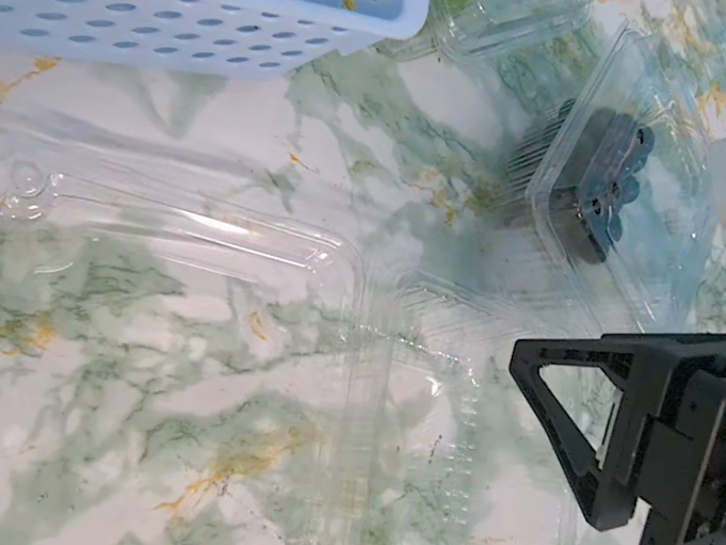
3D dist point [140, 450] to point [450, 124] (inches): 9
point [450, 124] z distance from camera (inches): 16
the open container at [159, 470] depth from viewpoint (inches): 10
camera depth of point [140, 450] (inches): 10
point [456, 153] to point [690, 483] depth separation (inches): 7
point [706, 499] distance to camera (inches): 9
